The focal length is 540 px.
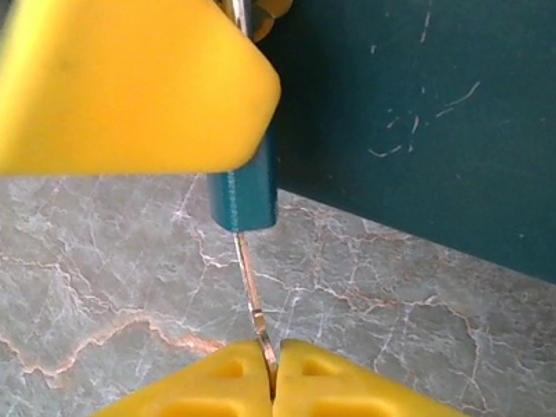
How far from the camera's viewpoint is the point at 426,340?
0.162 metres

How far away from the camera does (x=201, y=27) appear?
0.064m

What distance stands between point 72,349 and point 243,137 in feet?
0.559

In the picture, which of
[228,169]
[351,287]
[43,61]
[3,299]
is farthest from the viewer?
[3,299]

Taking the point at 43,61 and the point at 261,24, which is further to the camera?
the point at 261,24

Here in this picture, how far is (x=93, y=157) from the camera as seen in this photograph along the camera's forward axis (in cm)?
6.0

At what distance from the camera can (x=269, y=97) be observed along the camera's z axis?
77mm

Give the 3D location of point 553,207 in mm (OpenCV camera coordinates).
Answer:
(39, 0, 76)

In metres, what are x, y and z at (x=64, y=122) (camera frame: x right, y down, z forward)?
(-0.022, -0.009, 0.056)

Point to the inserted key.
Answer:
(254, 297)

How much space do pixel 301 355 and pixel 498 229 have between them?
0.036m

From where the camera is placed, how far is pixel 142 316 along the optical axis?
0.207 meters

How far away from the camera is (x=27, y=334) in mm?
227

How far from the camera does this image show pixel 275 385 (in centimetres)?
7.8

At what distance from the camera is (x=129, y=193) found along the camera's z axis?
233 millimetres

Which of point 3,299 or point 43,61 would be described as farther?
point 3,299

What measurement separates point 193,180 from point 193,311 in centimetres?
5.3

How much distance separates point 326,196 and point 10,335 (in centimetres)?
18.8
